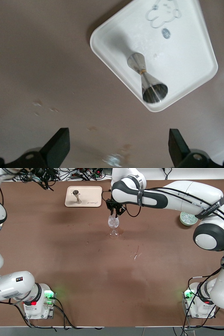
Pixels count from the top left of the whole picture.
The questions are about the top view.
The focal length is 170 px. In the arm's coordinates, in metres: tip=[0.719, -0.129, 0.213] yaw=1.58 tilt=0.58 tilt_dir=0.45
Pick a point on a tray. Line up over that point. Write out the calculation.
Tray: at (189, 33)
Where the gripper would land: (94, 48)
Error right in the picture: about 0.213 m
Error up in the picture: about 0.002 m
Picture right, in the arm's axes = (cos(yaw), sin(yaw)) = (cos(1.58), sin(1.58)) = (-0.009, 1.000)
Picture up, in the arm's axes = (-sin(yaw), cos(yaw)) = (-1.000, -0.009)
Move = error right * picture right + error up * picture up = 0.213 * (-0.009, 1.000) + 0.002 * (-1.000, -0.009) = (-0.004, 0.213) m
Goal = tip + move = (0.719, -0.129) + (-0.004, 0.213) = (0.715, 0.084) m
Length of the move = sqrt((-0.004)^2 + 0.213^2) = 0.213 m
Lined up before the move (within 0.02 m)? 0.213 >= 0.02, so no
